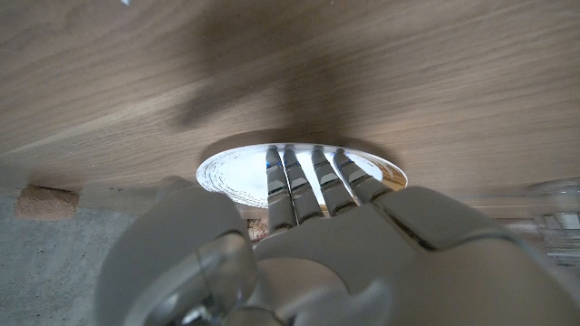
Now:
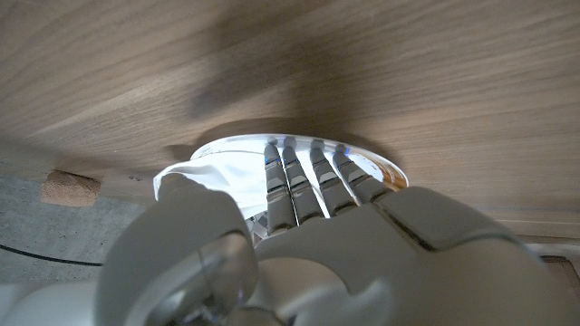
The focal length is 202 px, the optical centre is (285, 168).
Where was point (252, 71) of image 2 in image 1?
[217, 99]
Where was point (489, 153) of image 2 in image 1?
[430, 153]
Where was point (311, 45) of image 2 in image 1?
[264, 80]
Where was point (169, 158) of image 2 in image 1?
[148, 169]
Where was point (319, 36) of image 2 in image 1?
[270, 74]
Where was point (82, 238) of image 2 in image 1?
[61, 251]
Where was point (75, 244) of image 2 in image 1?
[55, 258]
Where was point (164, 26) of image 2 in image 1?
[135, 67]
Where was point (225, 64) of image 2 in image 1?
[192, 94]
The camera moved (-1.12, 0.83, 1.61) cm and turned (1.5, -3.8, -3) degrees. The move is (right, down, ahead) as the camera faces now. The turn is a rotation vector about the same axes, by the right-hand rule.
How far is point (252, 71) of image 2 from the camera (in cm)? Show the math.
Same point in image 1: (217, 99)
Lens distortion: small, but non-square pixels can throw off triangulation
Depth by eye ~ 8.9 cm
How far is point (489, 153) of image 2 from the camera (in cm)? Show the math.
Same point in image 1: (430, 153)
Lens distortion: small
Without the rotation = (430, 153) rotated by (-1.5, 3.8, 3) degrees = (452, 166)
Parallax in x = 452 - 489 = -37 px
Pixels from centre = 452 - 285 = 167 px
Depth = (focal length * move right - pixels from centre * move ahead) / parallax = (202 * (-1.12) - 167 * 1.61) / (-37) = (-226.24 - 268.87) / (-37) = -495.11 / (-37) = 13.4 cm
